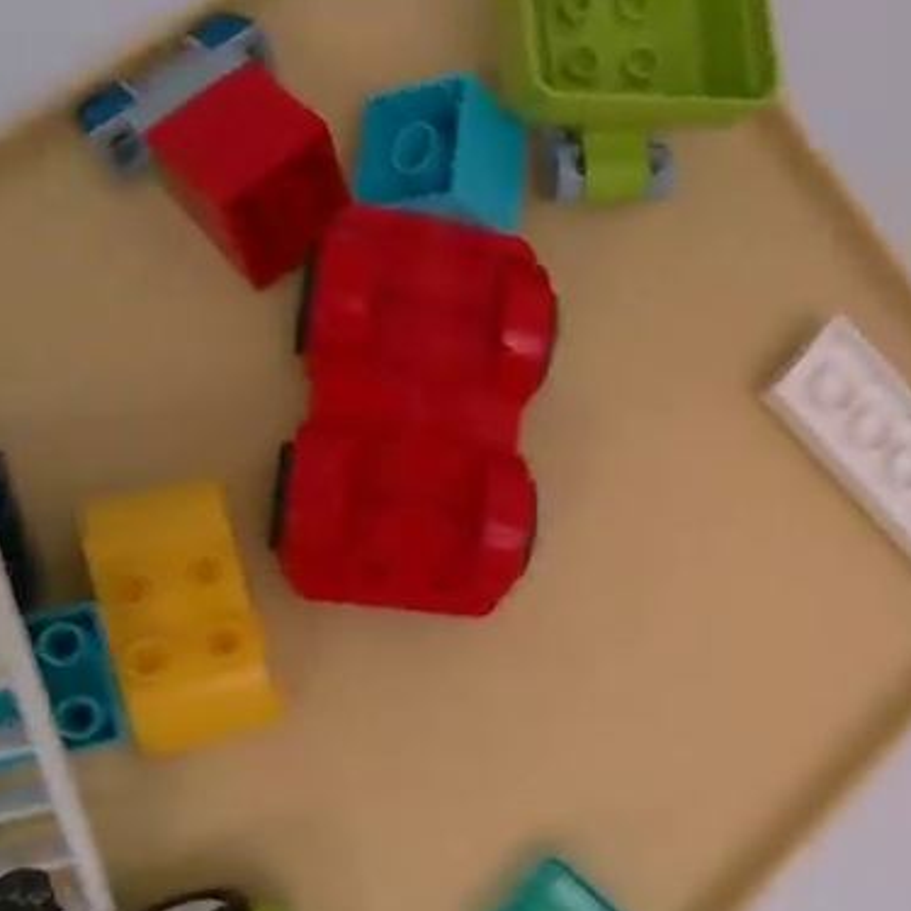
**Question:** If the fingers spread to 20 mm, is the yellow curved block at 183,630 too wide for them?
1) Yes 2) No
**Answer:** 1

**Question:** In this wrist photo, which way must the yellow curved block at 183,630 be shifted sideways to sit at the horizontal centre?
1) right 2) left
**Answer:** 1

